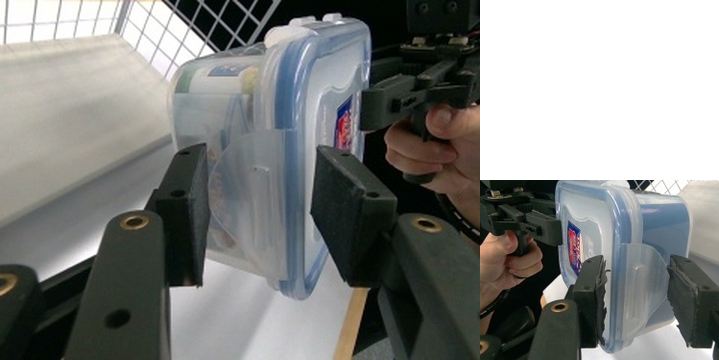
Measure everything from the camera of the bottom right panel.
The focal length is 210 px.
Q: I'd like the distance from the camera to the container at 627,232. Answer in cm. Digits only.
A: 8.6
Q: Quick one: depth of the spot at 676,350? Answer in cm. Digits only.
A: 25.0
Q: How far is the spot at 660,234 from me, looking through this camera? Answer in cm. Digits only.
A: 9.5
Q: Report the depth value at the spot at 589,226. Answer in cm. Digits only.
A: 12.8
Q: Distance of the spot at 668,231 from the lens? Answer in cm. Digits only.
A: 9.7
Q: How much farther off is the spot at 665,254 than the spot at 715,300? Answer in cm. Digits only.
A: 3.4
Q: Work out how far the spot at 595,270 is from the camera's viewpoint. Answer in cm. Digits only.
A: 8.6
